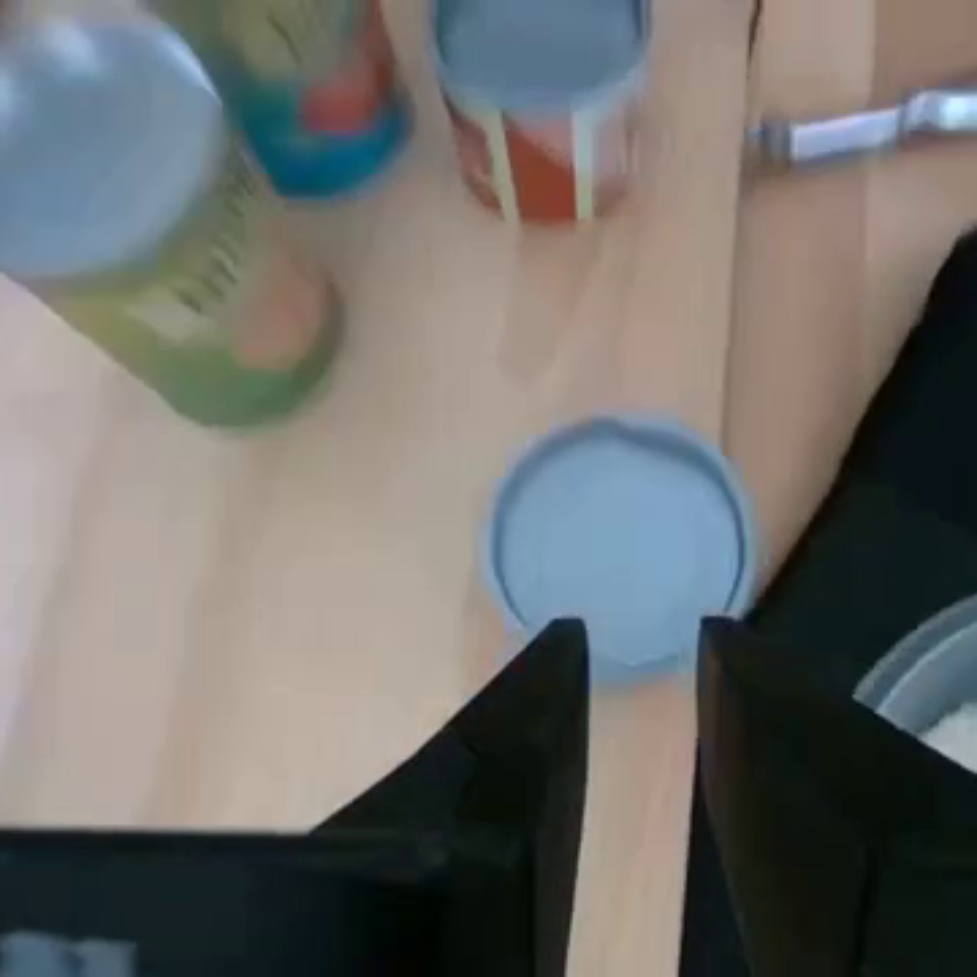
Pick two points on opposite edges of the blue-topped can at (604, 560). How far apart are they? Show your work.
Actual span ≈ 7.2 cm
Edges: (547, 624), (709, 445)
Span in pixels = √((709 - 547)² + (624 - 445)²) = 241 px
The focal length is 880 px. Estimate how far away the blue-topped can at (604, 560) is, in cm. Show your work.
Depth = focal length · actual span / span in pixels = 880 · 7.2 / 241 = 26.3 cm
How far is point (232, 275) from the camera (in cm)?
21.8
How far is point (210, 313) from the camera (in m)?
0.222
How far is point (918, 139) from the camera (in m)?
0.343
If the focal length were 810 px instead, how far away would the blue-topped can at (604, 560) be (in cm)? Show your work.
Depth = focal length · actual span / span in pixels = 810 · 7.2 / 241 = 24.2 cm
